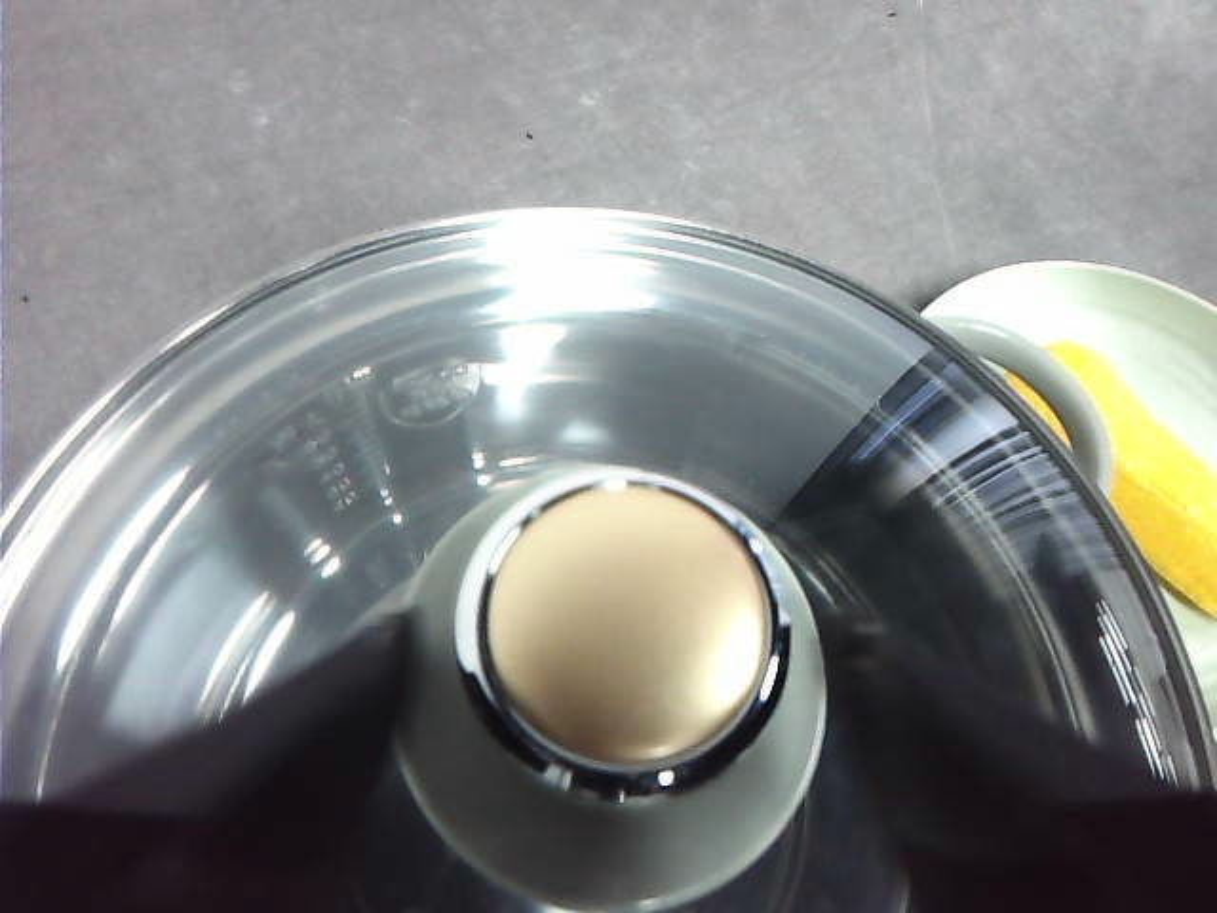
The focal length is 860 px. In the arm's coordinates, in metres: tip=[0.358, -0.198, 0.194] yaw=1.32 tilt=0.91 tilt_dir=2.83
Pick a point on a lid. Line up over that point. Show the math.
Lid: at (272, 474)
Where the gripper would land: (622, 632)
Error right in the image ≈ -0.079 m
Error up in the image ≈ 0.057 m
Image right, in the arm's axes = (cos(yaw), sin(yaw)) = (cos(1.32), sin(1.32)) = (0.248, 0.969)
Image up, in the arm's axes = (-sin(yaw), cos(yaw)) = (-0.969, 0.248)
Move = error right × image right + error up × image up = -0.079 × (0.248, 0.969) + 0.057 × (-0.969, 0.248) = (-0.075, -0.062) m
Target = tip + move = (0.358, -0.198) + (-0.075, -0.062) = (0.283, -0.260) m
Distance to move = √((-0.075)² + (-0.062)²) = 0.097 m
Lined up before the move (within 0.02 m)? 0.097 ≥ 0.02, so no
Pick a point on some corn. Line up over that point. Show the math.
Corn: at (1164, 489)
Where the gripper would land: (622, 632)
Error right in the image ≈ 0.209 m
Error up in the image ≈ 0.109 m
Image right, in the arm's axes = (cos(yaw), sin(yaw)) = (cos(1.32), sin(1.32)) = (0.248, 0.969)
Image up, in the arm's axes = (-sin(yaw), cos(yaw)) = (-0.969, 0.248)
Move = error right × image right + error up × image up = 0.209 × (0.248, 0.969) + 0.109 × (-0.969, 0.248) = (-0.054, 0.230) m
Target = tip + move = (0.358, -0.198) + (-0.054, 0.230) = (0.304, 0.032) m
Distance to move = √((-0.054)² + 0.230²) = 0.236 m
Lined up before the move (within 0.02 m)? 0.236 ≥ 0.02, so no
